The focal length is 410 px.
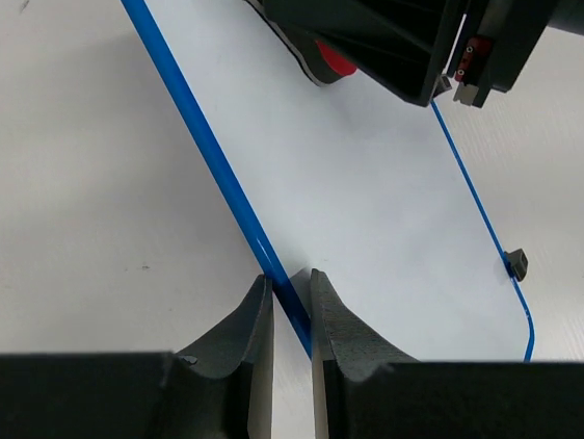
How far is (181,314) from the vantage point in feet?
0.93

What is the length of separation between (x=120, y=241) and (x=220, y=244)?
0.07 meters

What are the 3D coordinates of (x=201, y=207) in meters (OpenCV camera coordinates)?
(-0.063, -0.008, 0.285)

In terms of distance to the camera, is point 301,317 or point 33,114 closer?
point 301,317

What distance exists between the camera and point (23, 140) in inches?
10.41

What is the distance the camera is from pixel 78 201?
0.27 metres

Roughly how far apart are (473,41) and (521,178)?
9.69 inches

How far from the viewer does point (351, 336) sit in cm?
8.6

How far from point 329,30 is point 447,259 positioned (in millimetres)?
159

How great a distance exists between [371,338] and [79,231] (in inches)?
9.59

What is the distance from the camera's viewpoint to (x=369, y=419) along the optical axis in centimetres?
4.7

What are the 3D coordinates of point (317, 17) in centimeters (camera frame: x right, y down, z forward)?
(1.0, -7.7, 15.7)

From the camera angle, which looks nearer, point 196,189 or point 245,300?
point 245,300

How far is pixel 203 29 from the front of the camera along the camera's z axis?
0.15m

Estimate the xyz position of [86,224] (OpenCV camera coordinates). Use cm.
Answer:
(-13.6, 0.3, 27.1)

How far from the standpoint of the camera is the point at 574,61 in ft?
1.12

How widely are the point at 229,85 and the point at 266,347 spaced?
10.0cm

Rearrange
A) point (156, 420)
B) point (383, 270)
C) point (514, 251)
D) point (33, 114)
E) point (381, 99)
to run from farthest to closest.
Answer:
point (514, 251)
point (33, 114)
point (381, 99)
point (383, 270)
point (156, 420)

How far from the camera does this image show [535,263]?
1.101ft

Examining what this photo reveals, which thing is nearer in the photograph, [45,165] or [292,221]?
[292,221]

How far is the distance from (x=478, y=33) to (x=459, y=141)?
21.2cm

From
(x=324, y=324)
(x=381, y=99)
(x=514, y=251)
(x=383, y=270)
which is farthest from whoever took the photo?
(x=514, y=251)

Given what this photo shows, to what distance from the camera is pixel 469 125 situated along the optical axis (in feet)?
1.06
